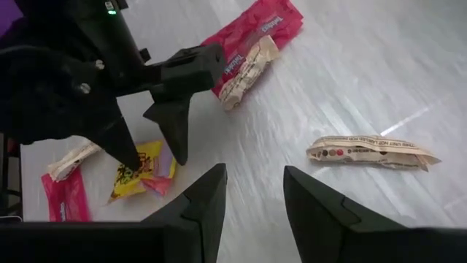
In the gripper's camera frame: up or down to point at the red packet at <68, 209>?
In the picture, down.
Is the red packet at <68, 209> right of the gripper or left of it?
left
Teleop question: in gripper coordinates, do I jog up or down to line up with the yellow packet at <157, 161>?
Go down.
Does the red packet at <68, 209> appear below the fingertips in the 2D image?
Yes.
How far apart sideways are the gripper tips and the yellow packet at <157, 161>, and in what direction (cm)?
8.8 centimetres left.
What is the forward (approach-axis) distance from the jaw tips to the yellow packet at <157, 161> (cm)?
About 11.8 centimetres along the axis.
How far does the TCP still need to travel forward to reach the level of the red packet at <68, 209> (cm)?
12.7 centimetres from the fingertips.
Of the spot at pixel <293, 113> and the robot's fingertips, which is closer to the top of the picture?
The spot at pixel <293, 113> is closer to the top edge than the robot's fingertips.
